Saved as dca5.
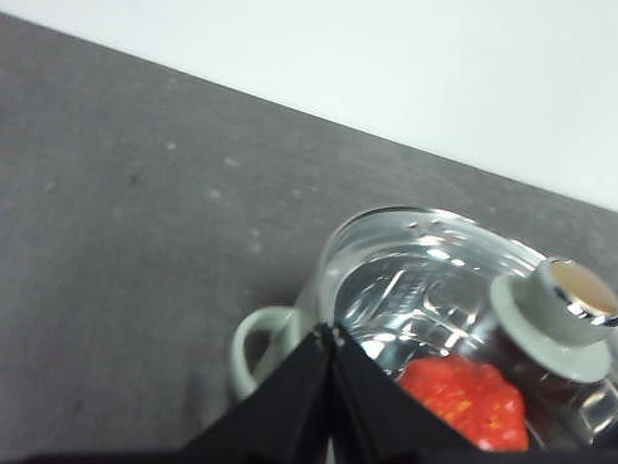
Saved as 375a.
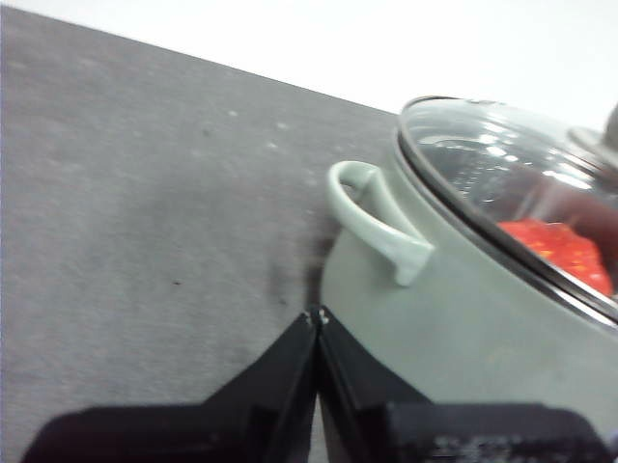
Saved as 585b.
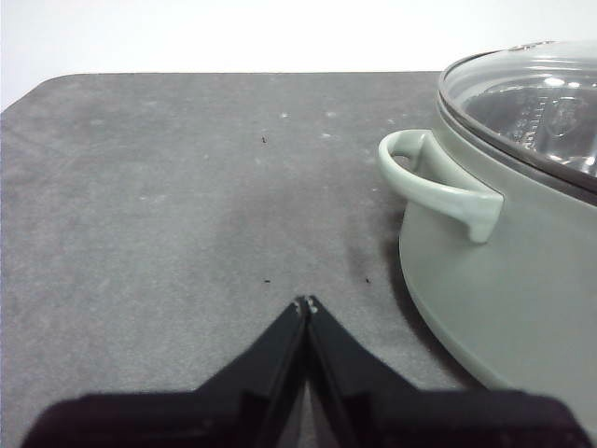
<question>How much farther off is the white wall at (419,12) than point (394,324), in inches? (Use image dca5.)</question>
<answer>By about 13.5 inches.</answer>
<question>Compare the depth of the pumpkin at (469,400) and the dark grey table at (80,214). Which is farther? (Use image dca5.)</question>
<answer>The dark grey table is more distant.</answer>
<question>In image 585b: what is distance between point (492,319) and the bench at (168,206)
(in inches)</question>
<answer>Estimated: 10.9 inches.</answer>
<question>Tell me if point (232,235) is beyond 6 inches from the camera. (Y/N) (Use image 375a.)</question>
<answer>Y</answer>
